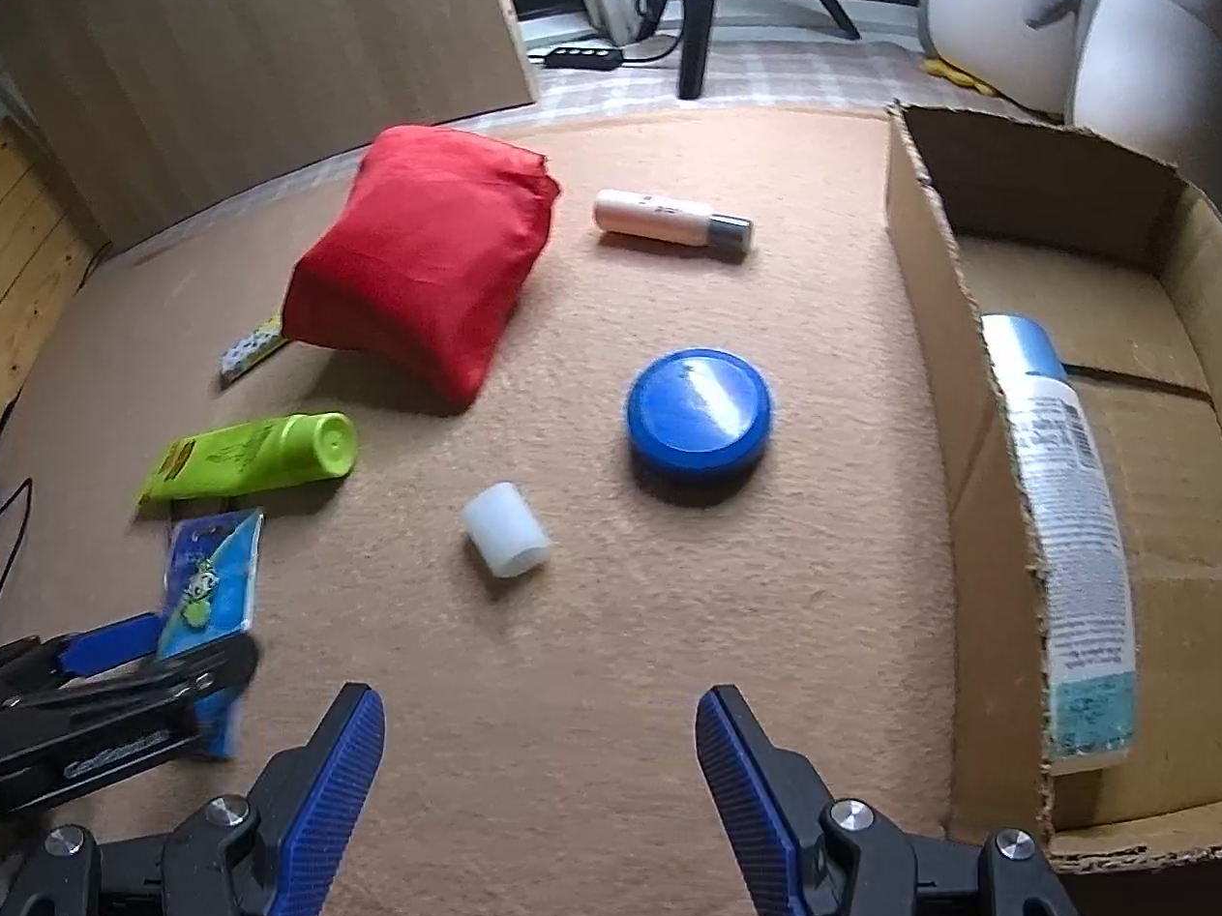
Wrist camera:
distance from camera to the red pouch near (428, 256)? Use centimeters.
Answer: I'd estimate 22.0 centimeters.
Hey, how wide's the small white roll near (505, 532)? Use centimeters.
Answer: 2.4 centimeters or so.
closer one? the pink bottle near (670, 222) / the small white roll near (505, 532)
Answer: The small white roll is closer to the camera.
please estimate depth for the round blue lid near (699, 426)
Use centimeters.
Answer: Roughly 18.5 centimeters.
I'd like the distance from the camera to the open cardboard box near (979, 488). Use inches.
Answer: It's about 5.0 inches away.
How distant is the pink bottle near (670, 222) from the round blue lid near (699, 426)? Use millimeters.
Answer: The distance is about 109 millimeters.
